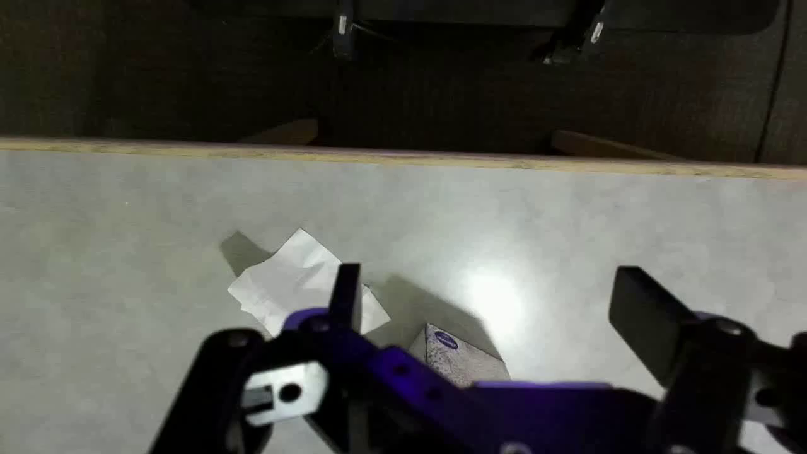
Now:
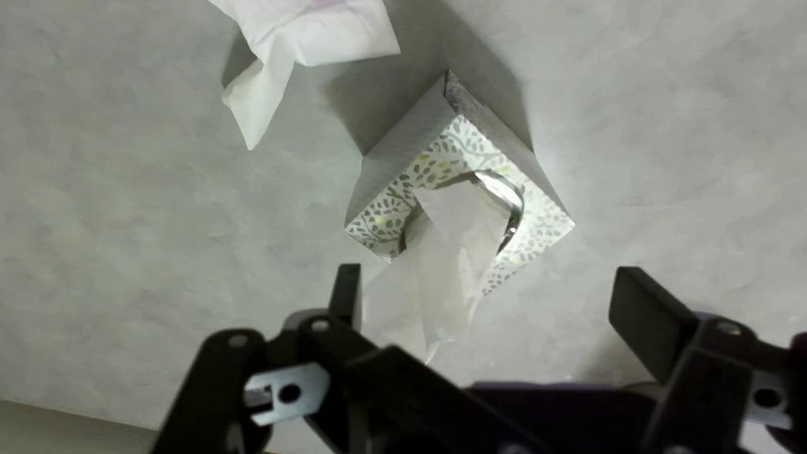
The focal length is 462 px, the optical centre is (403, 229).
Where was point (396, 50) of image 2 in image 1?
[387, 319]
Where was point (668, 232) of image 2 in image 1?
hidden
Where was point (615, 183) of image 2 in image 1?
[571, 368]
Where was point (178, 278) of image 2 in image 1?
out of view
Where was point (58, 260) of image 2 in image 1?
out of view
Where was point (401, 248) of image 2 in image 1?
out of view
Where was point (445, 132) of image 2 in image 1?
hidden
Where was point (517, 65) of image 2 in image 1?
[474, 310]
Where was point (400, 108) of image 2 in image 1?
hidden
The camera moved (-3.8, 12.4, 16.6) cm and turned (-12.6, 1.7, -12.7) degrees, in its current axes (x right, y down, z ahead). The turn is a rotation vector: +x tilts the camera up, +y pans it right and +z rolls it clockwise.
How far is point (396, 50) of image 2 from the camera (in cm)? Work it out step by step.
Same point in image 1: (387, 319)
Lens distortion: small
Without the rotation = (387, 319) rotated by (12.6, -1.7, 12.7) degrees = (366, 210)
Shift in y = 210 − 50 = 160 px
Pixels from centre = 210 − 229 = -19 px
Depth = (focal length × move down − pixels from centre × move ahead) ÷ shift = (462 × 12.4 − (-19) × 16.6) ÷ 160 = (5728.8 − (-315.4)) ÷ 160 = 6044.2 ÷ 160 = 37.8 cm
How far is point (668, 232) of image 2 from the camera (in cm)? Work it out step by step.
Same point in image 1: hidden, so can't triangulate
Depth ≈ 45.0 cm
